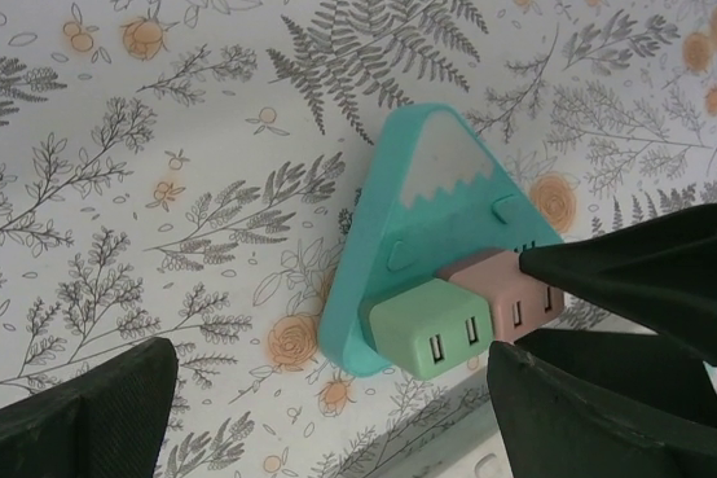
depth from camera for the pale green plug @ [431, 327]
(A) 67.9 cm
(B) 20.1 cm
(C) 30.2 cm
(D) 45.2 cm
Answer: B
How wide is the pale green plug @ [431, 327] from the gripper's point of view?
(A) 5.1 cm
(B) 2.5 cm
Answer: A
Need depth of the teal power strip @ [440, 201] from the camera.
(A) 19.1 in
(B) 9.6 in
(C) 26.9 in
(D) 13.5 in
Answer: B
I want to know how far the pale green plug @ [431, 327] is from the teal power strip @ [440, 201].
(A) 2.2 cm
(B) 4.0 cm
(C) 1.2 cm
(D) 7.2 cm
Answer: D
